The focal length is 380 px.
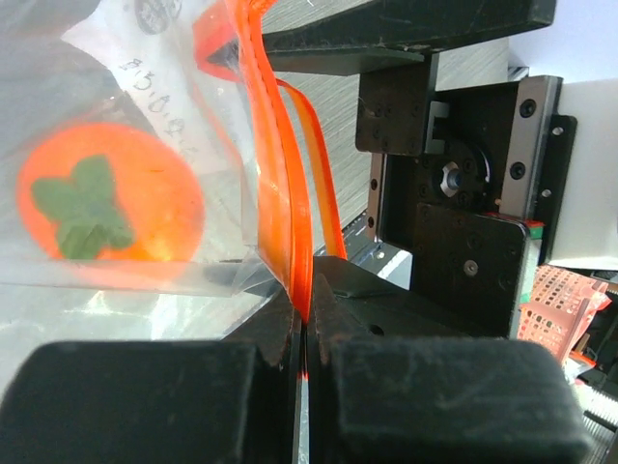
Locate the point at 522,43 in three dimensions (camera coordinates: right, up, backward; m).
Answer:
(0.363, 0.323, -0.635)

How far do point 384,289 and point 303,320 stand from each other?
0.226ft

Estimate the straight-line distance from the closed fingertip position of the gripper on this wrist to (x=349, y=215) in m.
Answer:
0.323

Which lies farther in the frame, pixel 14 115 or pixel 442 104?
pixel 14 115

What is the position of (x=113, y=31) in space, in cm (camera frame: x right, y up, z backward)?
(-13.5, 14.0, -25.9)

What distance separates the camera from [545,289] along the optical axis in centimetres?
96.1

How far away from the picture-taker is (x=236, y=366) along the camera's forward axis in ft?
0.111

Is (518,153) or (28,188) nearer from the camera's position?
(518,153)

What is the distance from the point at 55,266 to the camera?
27.9 centimetres

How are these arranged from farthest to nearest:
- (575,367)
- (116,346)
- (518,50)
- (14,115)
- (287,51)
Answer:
(575,367)
(518,50)
(14,115)
(287,51)
(116,346)

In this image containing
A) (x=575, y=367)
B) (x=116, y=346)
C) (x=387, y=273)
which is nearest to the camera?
(x=116, y=346)

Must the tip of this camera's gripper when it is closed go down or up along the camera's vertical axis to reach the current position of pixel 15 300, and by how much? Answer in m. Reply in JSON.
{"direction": "down", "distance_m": 0.031}

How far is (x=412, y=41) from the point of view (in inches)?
4.84

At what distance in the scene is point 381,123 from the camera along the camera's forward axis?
174mm

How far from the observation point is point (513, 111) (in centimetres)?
13.4

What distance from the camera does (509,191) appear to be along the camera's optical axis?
0.129 m

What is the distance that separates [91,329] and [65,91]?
0.613 feet

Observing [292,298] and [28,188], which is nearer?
[292,298]

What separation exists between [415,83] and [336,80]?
24.9 centimetres

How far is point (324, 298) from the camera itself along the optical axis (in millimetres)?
110

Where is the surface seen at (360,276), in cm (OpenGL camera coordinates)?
(2.3, -1.9, -16.8)

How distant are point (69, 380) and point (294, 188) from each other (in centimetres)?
10.3

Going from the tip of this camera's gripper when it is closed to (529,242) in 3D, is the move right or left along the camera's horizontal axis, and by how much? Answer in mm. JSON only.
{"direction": "right", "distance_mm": 72}

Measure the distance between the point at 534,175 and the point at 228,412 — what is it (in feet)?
0.407

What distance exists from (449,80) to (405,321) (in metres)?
0.475

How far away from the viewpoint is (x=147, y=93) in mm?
282

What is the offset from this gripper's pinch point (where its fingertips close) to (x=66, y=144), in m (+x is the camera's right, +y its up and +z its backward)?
(-0.167, 0.079, -0.111)
